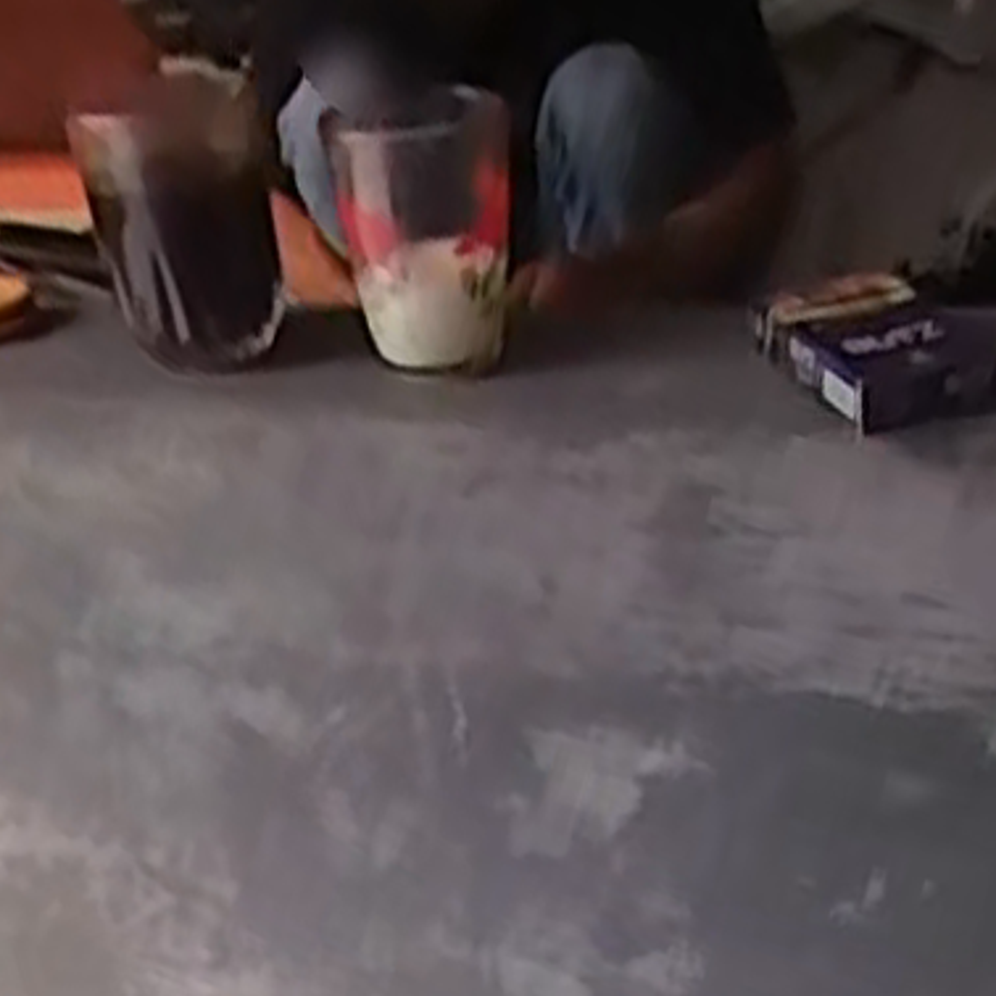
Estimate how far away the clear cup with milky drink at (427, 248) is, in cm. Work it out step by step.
Edges: (412, 97), (462, 372)
True span ≈ 10.5 cm
Span in the image = √((462 - 412)² + (372 - 97)²) = 280 px
Focal length ≈ 1740 px
Depth = focal length × true span / span in the image = 1740 × 10.5 / 280 = 65.2 cm
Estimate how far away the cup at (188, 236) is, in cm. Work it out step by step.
Edges: (149, 79), (234, 371)
True span ≈ 11.9 cm
Span in the image = √((234 - 149)² + (371 - 79)²) = 304 px
Depth = focal length × true span / span in the image = 1740 × 11.9 / 304 = 68.1 cm
